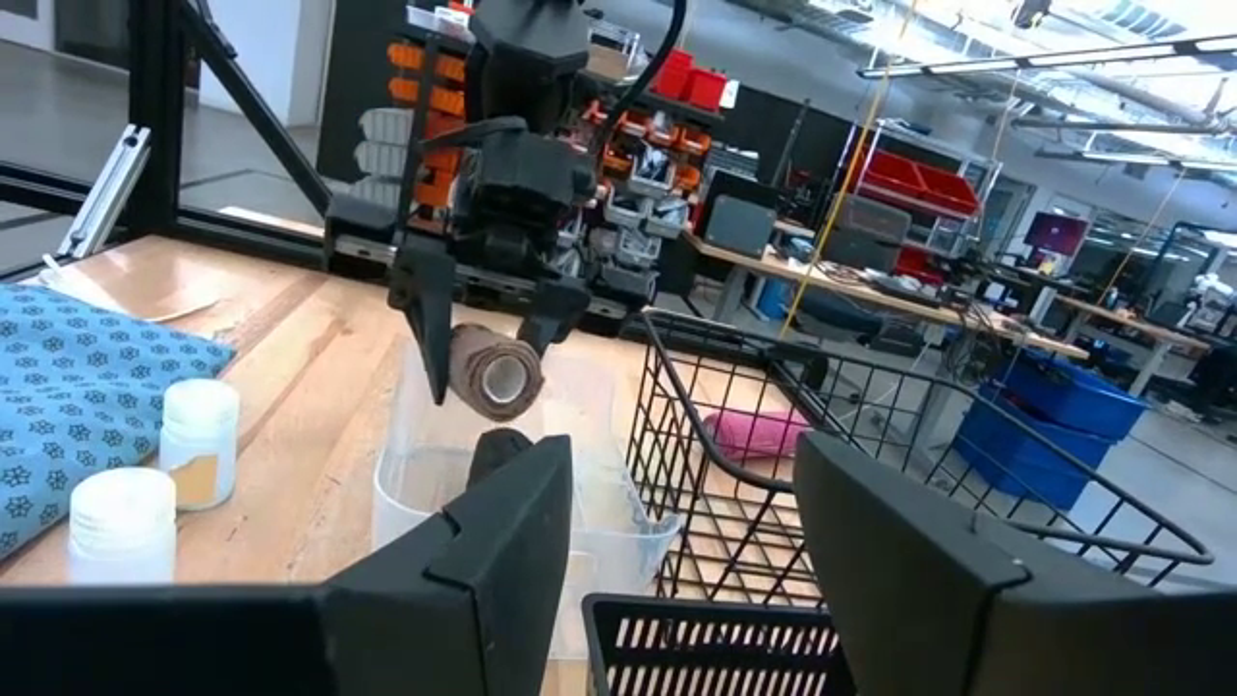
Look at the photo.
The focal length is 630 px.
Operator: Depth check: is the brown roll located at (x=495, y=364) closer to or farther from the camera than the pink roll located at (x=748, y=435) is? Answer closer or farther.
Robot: Closer
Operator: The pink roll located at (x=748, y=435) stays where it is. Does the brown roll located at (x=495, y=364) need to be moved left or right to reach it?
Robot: Right
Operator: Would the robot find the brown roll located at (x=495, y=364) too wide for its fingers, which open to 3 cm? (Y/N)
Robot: Y
